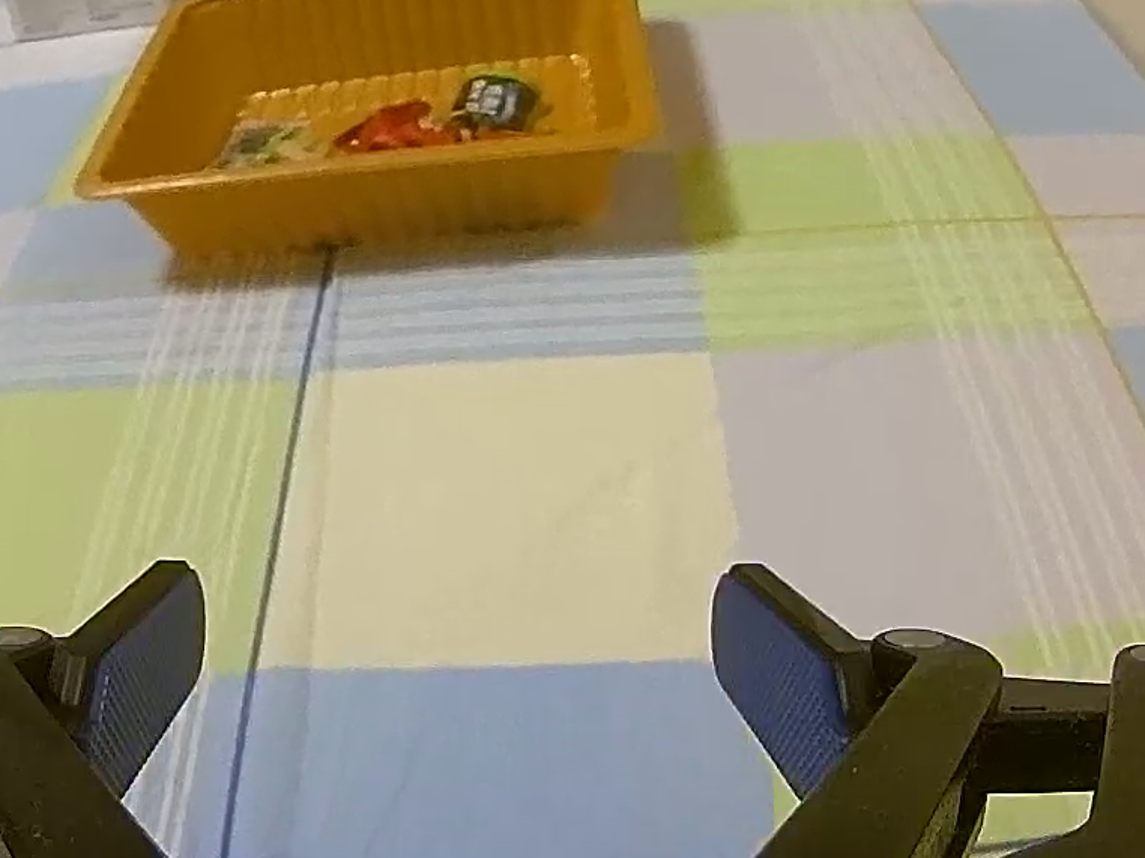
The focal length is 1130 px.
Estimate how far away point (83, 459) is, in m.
0.463
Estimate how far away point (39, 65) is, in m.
0.745
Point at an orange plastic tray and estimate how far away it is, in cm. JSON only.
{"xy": [323, 50], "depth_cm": 65.5}
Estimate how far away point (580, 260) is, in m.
0.512
